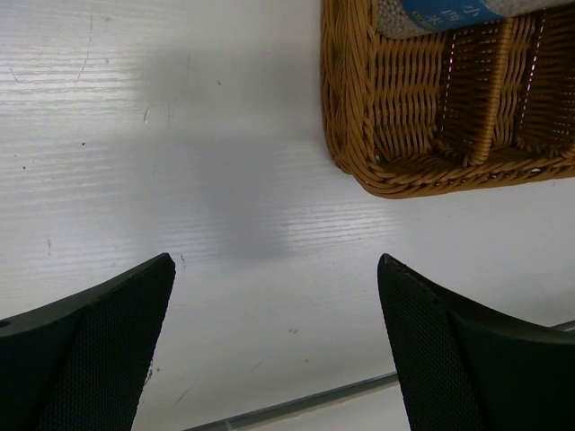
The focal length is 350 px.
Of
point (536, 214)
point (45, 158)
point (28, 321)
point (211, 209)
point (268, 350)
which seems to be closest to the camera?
point (28, 321)

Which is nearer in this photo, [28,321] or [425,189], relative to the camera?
[28,321]

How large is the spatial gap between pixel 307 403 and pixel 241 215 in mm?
214

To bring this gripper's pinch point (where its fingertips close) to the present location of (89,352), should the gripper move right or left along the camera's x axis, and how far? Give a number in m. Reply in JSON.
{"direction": "left", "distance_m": 0.043}

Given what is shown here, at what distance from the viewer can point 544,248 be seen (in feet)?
1.286

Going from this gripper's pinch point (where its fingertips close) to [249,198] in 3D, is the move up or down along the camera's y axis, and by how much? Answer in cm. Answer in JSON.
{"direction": "up", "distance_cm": 3.1}

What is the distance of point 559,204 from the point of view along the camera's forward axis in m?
0.375

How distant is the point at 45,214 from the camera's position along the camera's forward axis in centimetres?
21.8

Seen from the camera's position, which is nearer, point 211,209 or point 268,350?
point 211,209

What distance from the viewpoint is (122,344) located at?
0.339 ft

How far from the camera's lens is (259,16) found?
220mm

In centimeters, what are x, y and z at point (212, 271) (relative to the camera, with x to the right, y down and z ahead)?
(-5.7, 4.0, 26.9)

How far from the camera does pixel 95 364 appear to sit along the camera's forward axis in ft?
0.294

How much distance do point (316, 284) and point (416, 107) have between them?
0.538 feet

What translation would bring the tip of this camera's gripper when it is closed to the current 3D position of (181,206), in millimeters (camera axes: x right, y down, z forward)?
(-67, -25, 95)

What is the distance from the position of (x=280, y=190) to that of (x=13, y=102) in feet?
0.555

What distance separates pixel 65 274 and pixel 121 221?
5.2 cm

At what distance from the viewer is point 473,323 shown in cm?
7.6

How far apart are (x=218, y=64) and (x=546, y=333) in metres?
0.216

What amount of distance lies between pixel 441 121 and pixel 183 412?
12.82 inches

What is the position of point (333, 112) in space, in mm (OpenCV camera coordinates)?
(31, -70, 233)

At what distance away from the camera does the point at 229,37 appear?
8.59 inches

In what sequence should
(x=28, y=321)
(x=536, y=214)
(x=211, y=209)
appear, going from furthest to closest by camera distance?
(x=536, y=214)
(x=211, y=209)
(x=28, y=321)

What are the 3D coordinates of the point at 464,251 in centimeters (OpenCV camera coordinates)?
(17.7, 3.3, 35.2)

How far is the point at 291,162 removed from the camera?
26.0cm

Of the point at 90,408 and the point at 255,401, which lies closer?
the point at 90,408

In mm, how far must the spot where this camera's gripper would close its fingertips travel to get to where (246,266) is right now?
131
